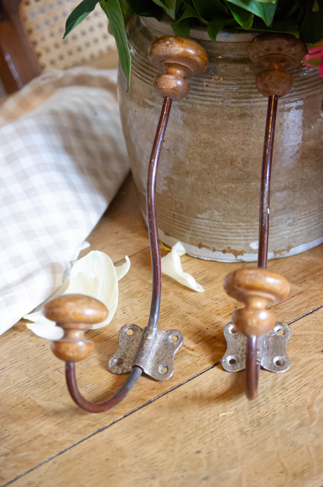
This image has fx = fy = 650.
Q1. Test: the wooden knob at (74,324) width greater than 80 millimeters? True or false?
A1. False.

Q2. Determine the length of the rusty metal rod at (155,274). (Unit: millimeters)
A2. Roughly 189 millimeters.

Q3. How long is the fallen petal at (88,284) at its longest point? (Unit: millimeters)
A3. Roughly 80 millimeters.

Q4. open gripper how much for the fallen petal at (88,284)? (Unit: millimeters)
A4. Roughly 43 millimeters.

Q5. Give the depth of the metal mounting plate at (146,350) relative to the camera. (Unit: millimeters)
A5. Roughly 386 millimeters.

